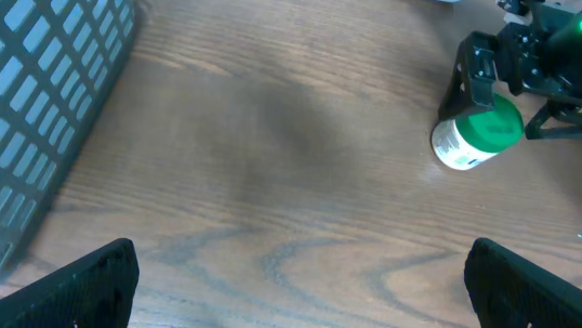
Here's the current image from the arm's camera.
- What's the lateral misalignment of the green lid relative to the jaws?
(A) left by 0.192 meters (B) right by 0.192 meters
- (B)
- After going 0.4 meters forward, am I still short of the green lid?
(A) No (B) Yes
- (A)
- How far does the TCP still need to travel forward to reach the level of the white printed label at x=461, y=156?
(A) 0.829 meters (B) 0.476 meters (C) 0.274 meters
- (C)
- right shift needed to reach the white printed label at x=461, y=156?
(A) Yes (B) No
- (A)
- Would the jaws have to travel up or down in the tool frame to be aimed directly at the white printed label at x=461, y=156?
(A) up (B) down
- (B)
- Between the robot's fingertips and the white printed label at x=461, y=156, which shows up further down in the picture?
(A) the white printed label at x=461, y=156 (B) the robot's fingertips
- (B)
